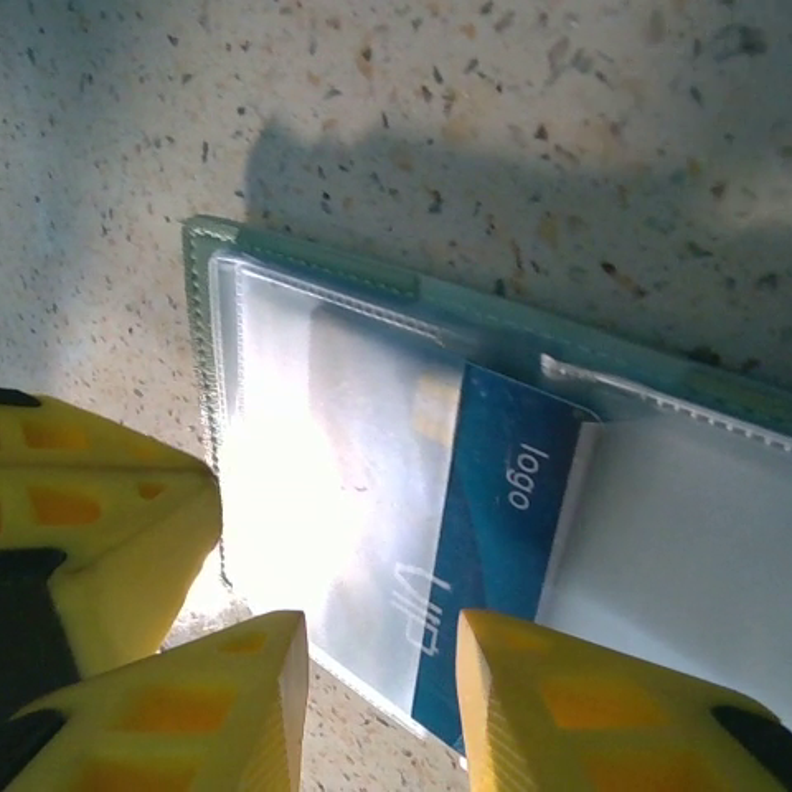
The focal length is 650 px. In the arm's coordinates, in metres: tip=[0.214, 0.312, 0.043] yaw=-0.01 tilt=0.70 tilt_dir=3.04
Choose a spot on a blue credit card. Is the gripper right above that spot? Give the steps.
Blue credit card: pixel (518, 433)
Going straight down, the gripper lands at: (471, 563)
Error right in the image ≈ 0.007 m
Error up in the image ≈ 0.027 m
Image right, in the arm's axes = (cos(yaw), sin(yaw)) = (cos(-0.01), sin(-0.01)) = (1.000, -0.010)
Image up, in the arm's axes = (-sin(yaw), cos(yaw)) = (0.010, 1.000)
Move = error right · image right + error up · image up = 0.007 · (1.000, -0.010) + 0.027 · (0.010, 1.000) = (0.007, 0.027) m
New position = tip + move = (0.214, 0.312) + (0.007, 0.027) = (0.221, 0.339) m
Length of the move = √(0.007² + 0.027²) = 0.028 m
Lined up (within 0.02 m)? 0.028 ≥ 0.02, so no
